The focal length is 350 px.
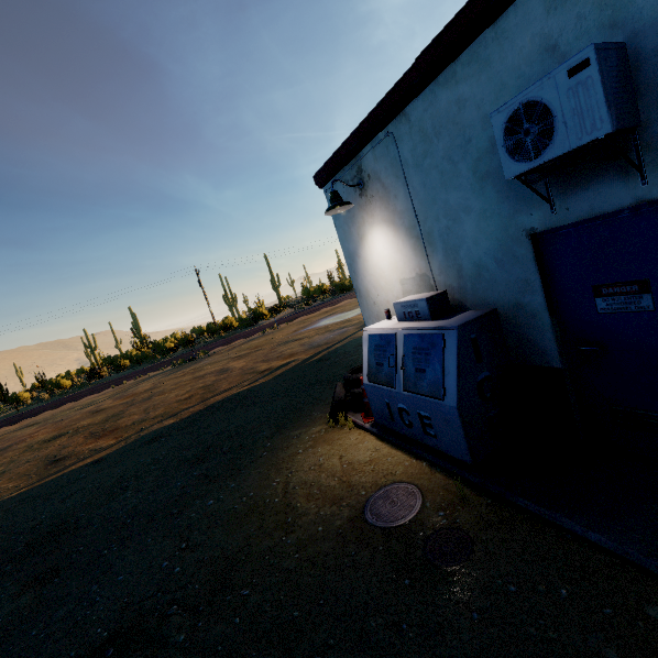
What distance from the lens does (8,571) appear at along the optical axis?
5613 mm

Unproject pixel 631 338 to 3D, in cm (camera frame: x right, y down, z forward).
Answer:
(252, 8, 290)

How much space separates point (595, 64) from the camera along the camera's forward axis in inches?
83.4

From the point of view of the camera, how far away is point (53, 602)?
4505 millimetres

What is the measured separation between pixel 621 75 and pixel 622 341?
1.99 meters

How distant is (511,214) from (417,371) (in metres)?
1.95

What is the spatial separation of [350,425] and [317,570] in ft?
8.70

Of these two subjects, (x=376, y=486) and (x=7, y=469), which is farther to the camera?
(x=7, y=469)

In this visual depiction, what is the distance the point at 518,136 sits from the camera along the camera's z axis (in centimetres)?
266

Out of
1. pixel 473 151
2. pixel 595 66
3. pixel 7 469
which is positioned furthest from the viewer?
pixel 7 469

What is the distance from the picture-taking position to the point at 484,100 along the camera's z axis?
323cm

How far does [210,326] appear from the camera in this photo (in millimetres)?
41570

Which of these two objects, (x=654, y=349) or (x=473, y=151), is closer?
(x=654, y=349)

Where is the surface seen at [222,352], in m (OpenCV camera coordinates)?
(-7.36, 1.64, 24.60)

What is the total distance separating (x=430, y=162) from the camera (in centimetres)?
402

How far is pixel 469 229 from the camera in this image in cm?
387

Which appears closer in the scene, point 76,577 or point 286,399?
point 76,577

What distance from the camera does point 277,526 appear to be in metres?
4.24

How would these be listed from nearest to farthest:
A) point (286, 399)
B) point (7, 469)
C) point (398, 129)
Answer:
point (398, 129), point (286, 399), point (7, 469)

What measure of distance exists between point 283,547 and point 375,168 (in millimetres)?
4877

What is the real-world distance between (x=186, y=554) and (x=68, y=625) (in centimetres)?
129

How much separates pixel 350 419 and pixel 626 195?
4.69 metres

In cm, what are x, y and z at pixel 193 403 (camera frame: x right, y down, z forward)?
(-489, 267, 1279)
